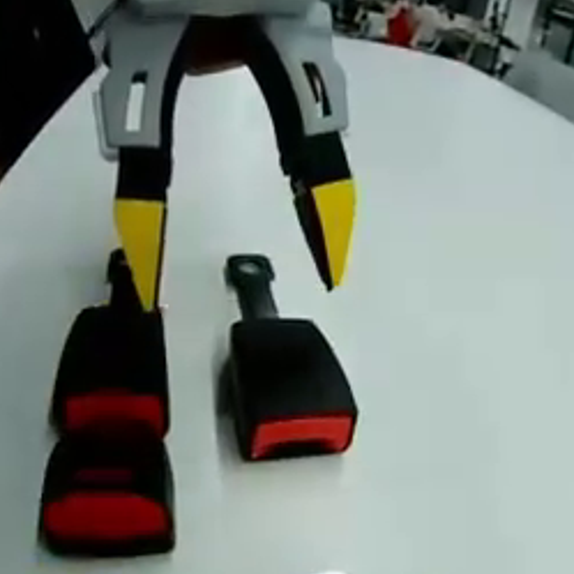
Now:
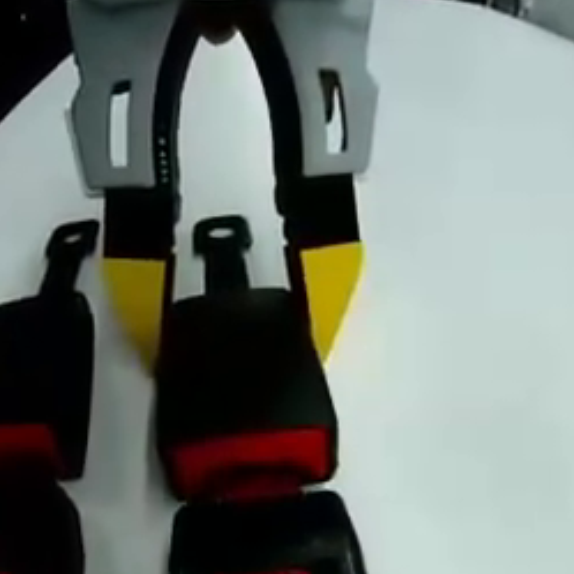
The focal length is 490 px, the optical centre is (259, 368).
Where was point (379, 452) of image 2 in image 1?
[374, 430]
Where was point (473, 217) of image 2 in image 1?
[442, 269]
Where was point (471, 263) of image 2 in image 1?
[438, 305]
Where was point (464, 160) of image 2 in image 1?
[437, 220]
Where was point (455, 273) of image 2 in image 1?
[426, 312]
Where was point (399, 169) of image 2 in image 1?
[386, 226]
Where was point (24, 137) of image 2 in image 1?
[60, 159]
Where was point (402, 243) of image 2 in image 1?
[387, 287]
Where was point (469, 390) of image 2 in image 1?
[434, 394]
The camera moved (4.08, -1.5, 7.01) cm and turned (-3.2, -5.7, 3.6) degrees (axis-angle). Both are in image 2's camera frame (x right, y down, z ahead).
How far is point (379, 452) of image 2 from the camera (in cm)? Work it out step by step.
Same point in image 1: (374, 430)
Lens distortion: small
Without the rotation = (374, 430) rotated by (3.2, 5.7, -3.6) degrees = (429, 395)
Disparity in y = 395 - 452 = -57 px
Pixels from centre = 395 - 368 = 27 px
Depth = (focal length × move down - pixels from centre × move ahead) / disparity = (490 × (-1.5) - 27 × 7.01) / (-57) = (-735 - 189.27) / (-57) = -924.27 / (-57) = 16.2 cm
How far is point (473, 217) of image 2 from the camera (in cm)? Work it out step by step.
Same point in image 1: (442, 269)
Lens distortion: too large to triangulate
Depth by eye ≈ 25.4 cm
